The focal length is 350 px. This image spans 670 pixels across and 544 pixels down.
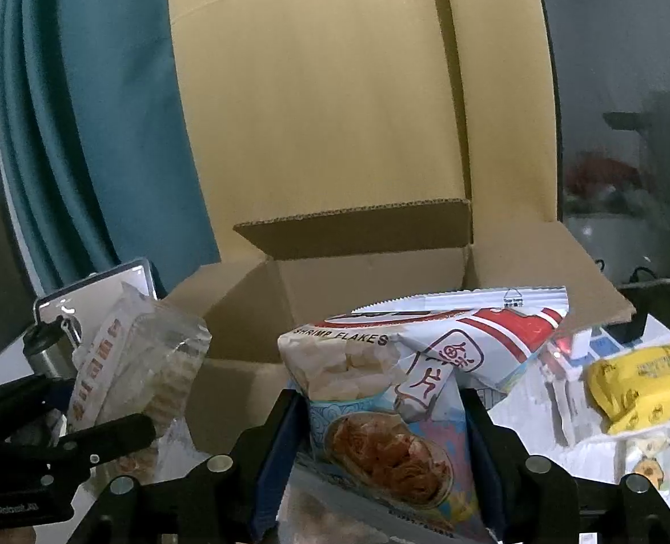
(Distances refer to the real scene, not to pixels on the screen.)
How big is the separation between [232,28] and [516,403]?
514 mm

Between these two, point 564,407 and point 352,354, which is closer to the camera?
point 352,354

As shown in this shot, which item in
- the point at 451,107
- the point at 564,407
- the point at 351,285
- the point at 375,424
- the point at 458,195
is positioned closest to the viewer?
the point at 375,424

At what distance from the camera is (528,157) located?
30.3 cm

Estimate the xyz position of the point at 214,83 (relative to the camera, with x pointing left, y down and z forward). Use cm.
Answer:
(14.8, -22.3, 35.6)

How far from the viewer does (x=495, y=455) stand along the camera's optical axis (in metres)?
0.07

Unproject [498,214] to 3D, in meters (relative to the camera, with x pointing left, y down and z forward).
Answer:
(-0.177, -0.065, 0.350)

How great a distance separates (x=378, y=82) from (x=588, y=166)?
453 millimetres

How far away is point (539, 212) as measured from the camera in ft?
1.09

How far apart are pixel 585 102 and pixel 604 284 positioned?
19.77 inches

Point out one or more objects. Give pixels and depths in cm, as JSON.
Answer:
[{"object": "bread packet", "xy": [136, 365], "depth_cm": 15.4}, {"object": "snack bag", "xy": [399, 398], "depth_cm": 8.3}, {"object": "yellow wipes pack", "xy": [646, 387], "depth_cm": 19.5}]

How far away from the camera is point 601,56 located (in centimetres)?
41.7

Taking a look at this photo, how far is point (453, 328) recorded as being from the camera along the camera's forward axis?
8.4cm

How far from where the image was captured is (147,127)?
1.364ft

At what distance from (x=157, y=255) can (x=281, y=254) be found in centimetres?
21.0

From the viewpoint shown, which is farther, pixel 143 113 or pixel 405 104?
pixel 143 113

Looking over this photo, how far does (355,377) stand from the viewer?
0.09m

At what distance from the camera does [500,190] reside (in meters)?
0.33
